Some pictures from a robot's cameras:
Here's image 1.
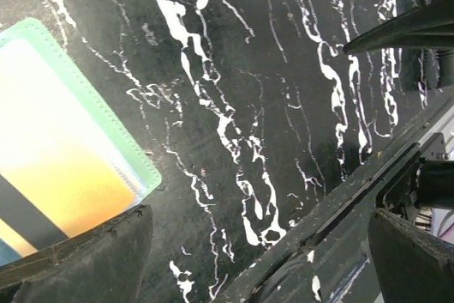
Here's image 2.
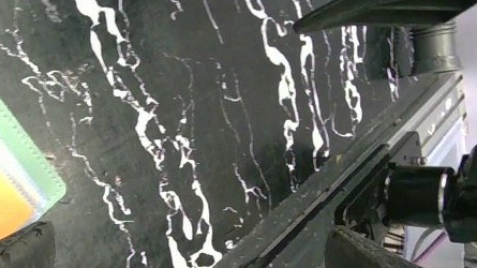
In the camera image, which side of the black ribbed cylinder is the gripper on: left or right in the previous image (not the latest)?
Left
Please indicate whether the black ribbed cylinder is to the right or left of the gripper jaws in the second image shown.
Right
